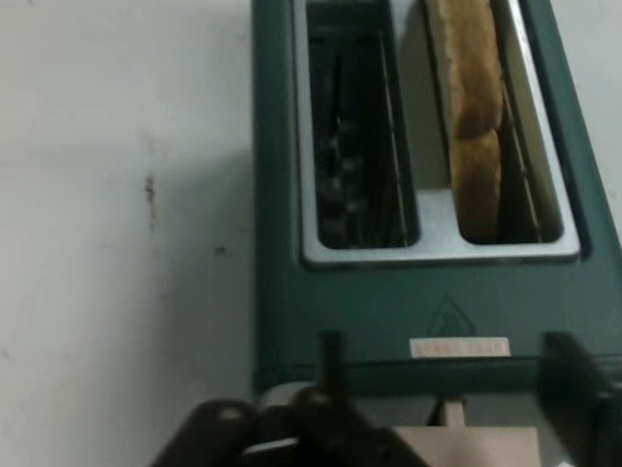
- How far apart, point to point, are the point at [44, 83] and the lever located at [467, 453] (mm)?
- I get 387 millimeters.
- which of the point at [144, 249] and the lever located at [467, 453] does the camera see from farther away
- The point at [144, 249].
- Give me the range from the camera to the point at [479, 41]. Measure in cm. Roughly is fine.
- 23 centimeters or so.
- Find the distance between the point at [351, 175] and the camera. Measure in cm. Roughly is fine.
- Estimated at 38 centimeters.
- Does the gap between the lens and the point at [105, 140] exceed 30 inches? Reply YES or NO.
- NO.
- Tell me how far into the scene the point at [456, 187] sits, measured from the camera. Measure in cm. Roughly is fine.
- Roughly 26 centimeters.
